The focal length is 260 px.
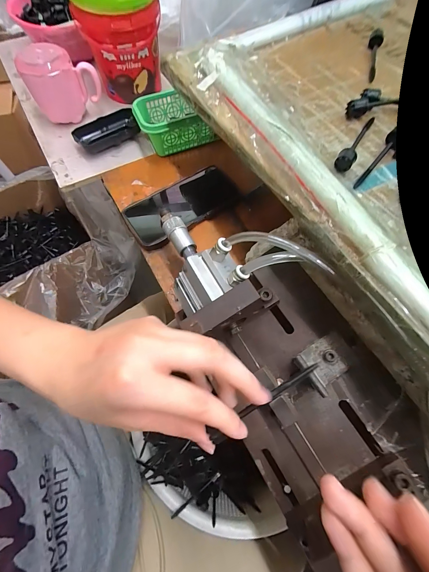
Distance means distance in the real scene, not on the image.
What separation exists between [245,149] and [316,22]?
245mm

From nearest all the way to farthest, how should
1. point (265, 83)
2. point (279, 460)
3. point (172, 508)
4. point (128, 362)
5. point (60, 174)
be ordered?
point (128, 362) → point (279, 460) → point (265, 83) → point (172, 508) → point (60, 174)

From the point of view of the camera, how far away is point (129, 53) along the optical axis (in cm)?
41.7

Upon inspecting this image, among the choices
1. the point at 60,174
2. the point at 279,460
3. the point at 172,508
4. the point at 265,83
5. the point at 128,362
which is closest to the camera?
the point at 128,362

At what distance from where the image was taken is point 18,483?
0.170m

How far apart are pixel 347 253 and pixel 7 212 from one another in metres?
0.964

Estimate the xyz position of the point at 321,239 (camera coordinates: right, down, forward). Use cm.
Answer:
(8.6, -3.7, 20.7)

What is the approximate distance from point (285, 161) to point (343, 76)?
17.4cm

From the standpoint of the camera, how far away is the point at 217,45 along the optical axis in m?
0.292

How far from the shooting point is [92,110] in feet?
1.579

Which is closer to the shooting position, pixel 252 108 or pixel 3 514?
pixel 3 514

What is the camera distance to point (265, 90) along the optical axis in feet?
0.888

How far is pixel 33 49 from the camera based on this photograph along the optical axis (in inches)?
14.83

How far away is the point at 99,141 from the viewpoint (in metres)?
0.435

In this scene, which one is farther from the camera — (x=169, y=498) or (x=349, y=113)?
(x=169, y=498)

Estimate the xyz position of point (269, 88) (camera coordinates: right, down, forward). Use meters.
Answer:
(0.059, -0.212, 0.277)

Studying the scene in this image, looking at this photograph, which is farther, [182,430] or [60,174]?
[60,174]

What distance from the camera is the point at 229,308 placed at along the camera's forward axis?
0.212 m

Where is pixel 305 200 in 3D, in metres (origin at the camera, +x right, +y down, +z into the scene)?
(0.075, -0.070, 0.211)

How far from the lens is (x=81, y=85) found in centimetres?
41.6

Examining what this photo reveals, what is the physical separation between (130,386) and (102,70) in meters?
0.546

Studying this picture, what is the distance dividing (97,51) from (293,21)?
0.307 metres

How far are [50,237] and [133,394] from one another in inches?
32.17
